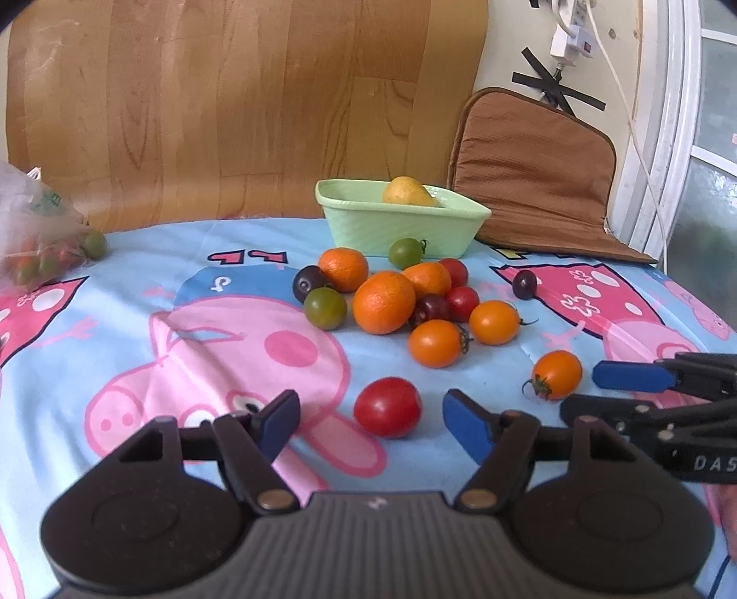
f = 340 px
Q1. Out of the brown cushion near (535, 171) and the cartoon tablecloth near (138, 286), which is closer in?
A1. That's the cartoon tablecloth.

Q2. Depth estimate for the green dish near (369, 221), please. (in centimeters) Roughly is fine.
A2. About 29 centimeters from the camera.

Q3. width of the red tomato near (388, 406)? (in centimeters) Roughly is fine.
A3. It's about 3 centimeters across.

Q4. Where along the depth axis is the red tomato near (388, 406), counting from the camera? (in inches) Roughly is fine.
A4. Close to 6 inches.

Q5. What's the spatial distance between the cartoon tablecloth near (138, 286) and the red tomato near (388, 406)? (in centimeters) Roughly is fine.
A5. Approximately 23 centimeters.

